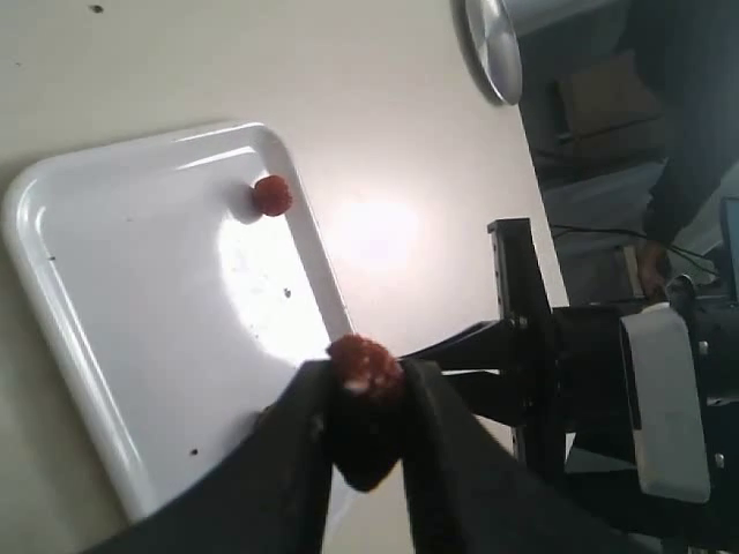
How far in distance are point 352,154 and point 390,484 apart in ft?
0.866

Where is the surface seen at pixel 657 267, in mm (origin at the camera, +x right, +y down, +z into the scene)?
(1009, 55, 1995)

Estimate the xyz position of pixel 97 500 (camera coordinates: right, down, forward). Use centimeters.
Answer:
(-11.8, 10.9, 25.1)

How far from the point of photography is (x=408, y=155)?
558 millimetres

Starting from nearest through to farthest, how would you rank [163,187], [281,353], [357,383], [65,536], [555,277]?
1. [357,383]
2. [65,536]
3. [163,187]
4. [281,353]
5. [555,277]

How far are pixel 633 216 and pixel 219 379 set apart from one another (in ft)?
7.173

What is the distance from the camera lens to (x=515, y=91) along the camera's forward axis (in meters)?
0.876

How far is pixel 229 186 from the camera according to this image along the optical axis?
347 millimetres

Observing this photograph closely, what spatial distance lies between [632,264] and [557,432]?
182.4cm

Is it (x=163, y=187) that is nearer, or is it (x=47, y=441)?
(x=47, y=441)

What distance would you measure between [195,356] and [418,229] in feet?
0.960

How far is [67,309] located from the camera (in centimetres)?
25.1

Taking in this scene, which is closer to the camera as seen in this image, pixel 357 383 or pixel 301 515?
pixel 301 515

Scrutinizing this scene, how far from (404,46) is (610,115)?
11.977 feet

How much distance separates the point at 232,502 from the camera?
0.068 metres

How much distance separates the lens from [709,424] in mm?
215

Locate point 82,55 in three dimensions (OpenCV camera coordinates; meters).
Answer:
(-0.140, -0.096, 0.283)

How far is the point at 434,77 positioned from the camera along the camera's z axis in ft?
2.131

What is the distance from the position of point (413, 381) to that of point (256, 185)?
0.894 feet

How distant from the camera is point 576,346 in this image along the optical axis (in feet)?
0.802

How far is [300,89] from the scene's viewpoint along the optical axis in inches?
16.92

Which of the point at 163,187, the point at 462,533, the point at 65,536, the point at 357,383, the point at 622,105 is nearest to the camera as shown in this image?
the point at 462,533

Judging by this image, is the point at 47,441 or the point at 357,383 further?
the point at 47,441
